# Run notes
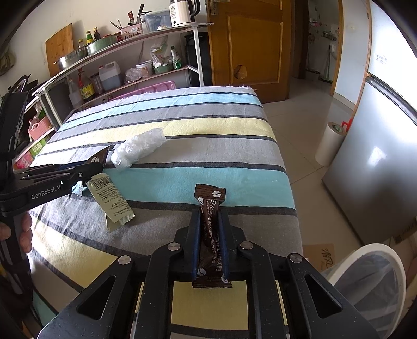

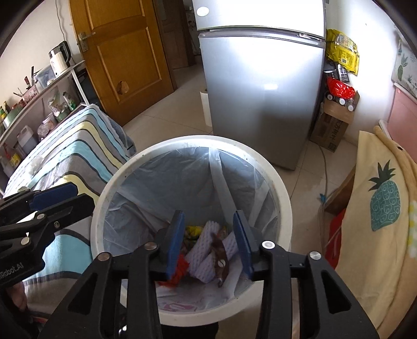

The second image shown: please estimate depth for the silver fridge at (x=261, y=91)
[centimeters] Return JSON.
{"value_cm": 51.3}
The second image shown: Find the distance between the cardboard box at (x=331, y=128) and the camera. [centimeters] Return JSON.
{"value_cm": 67.7}
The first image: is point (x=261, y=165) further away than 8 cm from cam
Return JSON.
{"value": true}
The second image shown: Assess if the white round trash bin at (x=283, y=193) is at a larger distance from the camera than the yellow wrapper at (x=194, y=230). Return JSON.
{"value": false}
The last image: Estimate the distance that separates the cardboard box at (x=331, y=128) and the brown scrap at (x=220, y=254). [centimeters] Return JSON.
{"value_cm": 89.4}
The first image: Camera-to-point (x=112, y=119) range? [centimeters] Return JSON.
{"value_cm": 28.1}
